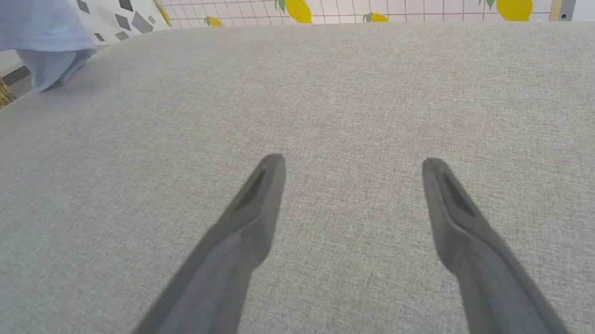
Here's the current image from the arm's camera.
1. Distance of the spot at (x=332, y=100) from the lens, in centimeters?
about 29.0 cm
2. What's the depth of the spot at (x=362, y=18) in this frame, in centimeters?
about 93.1 cm
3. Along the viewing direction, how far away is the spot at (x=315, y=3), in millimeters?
about 968 mm
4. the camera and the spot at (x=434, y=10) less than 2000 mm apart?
yes
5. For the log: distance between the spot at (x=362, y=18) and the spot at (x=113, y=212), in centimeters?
about 86.2 cm
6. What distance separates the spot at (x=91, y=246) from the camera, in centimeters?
about 25.5 cm
